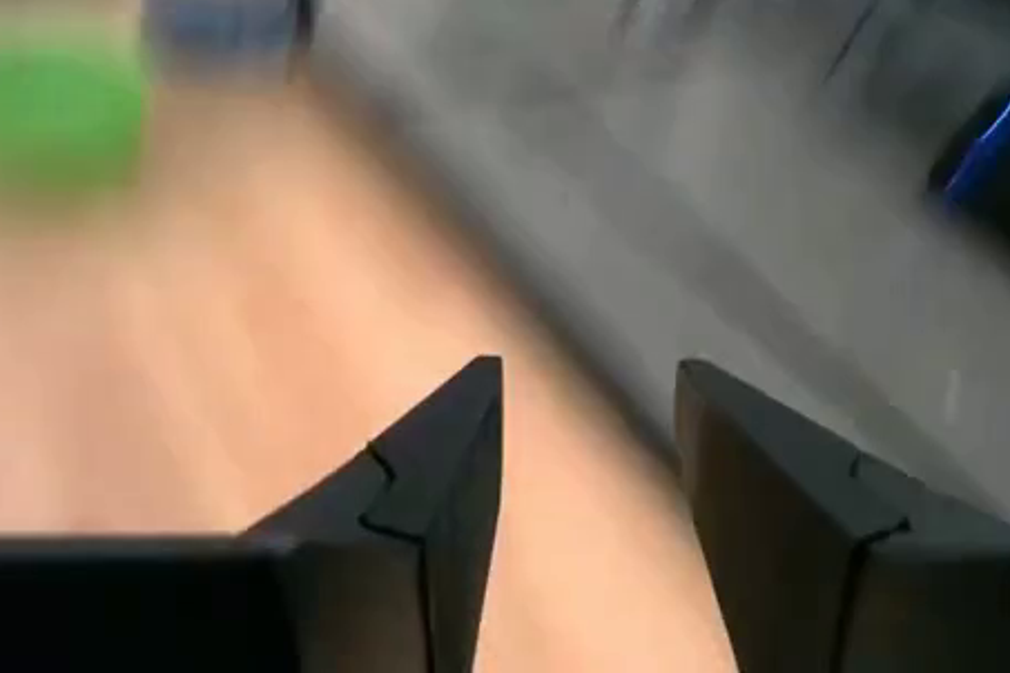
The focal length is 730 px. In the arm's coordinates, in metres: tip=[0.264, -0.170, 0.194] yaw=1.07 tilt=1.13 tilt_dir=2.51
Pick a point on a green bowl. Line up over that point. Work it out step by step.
Green bowl: pixel (30, 94)
Spot straight below the gripper: below the image
Gap right in the image ≈ -0.236 m
Gap up in the image ≈ 0.268 m
Image right, in the arm's axes = (cos(yaw), sin(yaw)) = (cos(1.07), sin(1.07)) = (0.480, 0.877)
Image up, in the arm's axes = (-sin(yaw), cos(yaw)) = (-0.877, 0.480)
Move = gap right * image right + gap up * image up = -0.236 * (0.480, 0.877) + 0.268 * (-0.877, 0.480) = (-0.348, -0.078) m
Target = tip + move = (0.264, -0.170) + (-0.348, -0.078) = (-0.084, -0.248) m
Distance to move = sqrt((-0.348)^2 + (-0.078)^2) = 0.357 m
Lined up before the move (within 0.02 m)? 0.357 >= 0.02, so no
